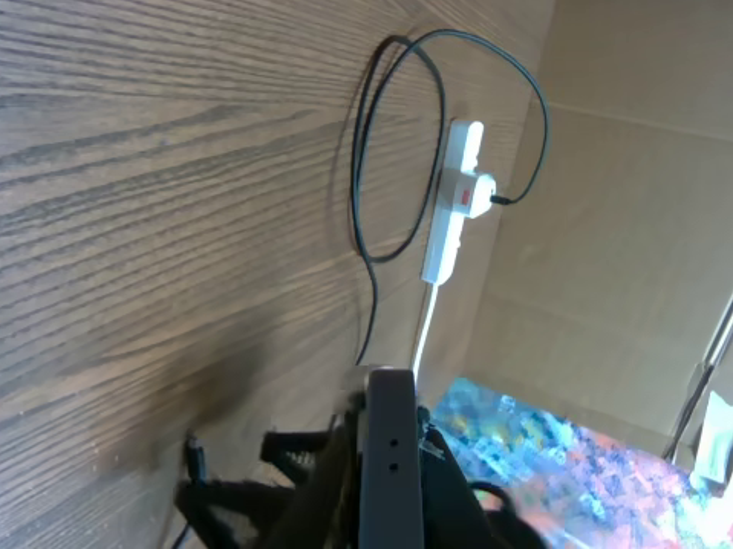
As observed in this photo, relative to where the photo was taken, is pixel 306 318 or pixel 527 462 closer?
pixel 306 318

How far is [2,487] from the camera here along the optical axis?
0.732 feet

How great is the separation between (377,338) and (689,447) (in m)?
0.736

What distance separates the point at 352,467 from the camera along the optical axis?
77 millimetres

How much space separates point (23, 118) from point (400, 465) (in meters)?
0.192

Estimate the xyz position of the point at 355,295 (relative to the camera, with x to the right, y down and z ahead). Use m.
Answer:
(-0.010, 0.021, 0.486)

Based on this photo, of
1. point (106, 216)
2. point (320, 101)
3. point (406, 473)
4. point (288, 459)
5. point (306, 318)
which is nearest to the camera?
point (406, 473)

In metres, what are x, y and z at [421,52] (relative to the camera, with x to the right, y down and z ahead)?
(0.050, -0.200, 0.446)

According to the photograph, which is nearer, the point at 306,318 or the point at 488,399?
the point at 306,318

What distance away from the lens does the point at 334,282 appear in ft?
1.440

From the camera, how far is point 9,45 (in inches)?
6.89

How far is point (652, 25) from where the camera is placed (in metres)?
0.770

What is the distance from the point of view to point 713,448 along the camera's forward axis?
88.8cm

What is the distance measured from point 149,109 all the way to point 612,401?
99.3 centimetres

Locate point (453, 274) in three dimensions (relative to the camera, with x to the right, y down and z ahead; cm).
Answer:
(14.0, 0.0, 79.0)

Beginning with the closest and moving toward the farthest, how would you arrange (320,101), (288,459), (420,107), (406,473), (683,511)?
(406,473) → (320,101) → (288,459) → (420,107) → (683,511)

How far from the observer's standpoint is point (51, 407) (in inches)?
9.12

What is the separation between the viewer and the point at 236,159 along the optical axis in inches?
11.27

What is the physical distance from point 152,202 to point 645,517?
1.142 m

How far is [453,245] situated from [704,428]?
0.657m

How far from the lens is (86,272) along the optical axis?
0.745 ft

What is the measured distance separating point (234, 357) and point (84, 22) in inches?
8.41

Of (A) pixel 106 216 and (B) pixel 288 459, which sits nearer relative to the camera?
(A) pixel 106 216
